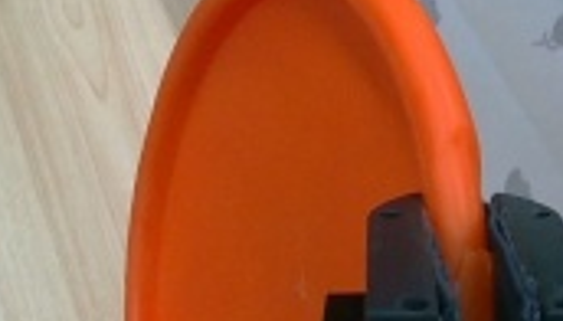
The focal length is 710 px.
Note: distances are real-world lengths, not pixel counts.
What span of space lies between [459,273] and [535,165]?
0.193m

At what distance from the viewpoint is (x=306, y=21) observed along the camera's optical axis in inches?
7.39

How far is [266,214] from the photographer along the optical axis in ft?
0.672

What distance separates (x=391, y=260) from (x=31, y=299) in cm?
26.7

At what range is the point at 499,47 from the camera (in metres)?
0.280

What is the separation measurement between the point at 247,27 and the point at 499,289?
13.8 centimetres

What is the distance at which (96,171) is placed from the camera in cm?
36.1

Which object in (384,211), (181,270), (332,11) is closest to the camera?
(384,211)

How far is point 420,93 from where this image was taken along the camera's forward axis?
4.66 inches

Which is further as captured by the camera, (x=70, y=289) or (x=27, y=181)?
(x=27, y=181)

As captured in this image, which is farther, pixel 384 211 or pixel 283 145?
pixel 283 145

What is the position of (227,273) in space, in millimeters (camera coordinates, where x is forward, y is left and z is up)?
(222, 16, -35)

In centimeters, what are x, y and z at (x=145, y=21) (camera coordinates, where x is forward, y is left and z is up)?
(41.8, 7.3, 7.6)

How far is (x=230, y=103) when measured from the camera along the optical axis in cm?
22.1

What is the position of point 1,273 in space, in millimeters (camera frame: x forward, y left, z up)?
(328, 118, -49)

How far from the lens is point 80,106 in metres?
0.379

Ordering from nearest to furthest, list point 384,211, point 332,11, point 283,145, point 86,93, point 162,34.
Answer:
1. point 384,211
2. point 332,11
3. point 283,145
4. point 86,93
5. point 162,34

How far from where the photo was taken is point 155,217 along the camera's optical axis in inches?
10.07

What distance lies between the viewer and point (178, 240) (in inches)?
9.77

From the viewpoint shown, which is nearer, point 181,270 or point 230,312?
point 230,312

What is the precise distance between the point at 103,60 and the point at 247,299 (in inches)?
8.78

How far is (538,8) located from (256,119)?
118 millimetres
